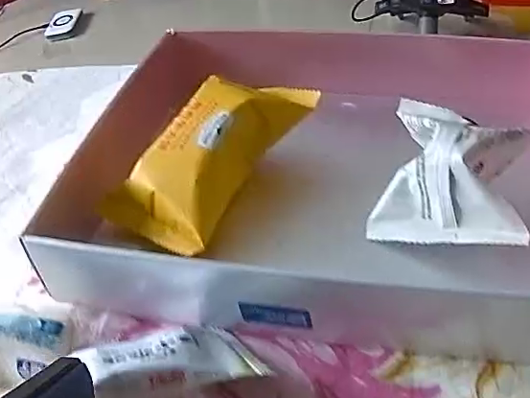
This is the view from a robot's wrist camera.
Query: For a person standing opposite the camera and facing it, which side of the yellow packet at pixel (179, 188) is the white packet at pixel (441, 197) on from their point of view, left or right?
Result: Left.
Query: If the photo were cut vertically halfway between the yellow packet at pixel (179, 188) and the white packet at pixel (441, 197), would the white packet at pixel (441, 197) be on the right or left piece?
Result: Right.
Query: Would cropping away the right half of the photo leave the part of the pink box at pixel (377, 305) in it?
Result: No.
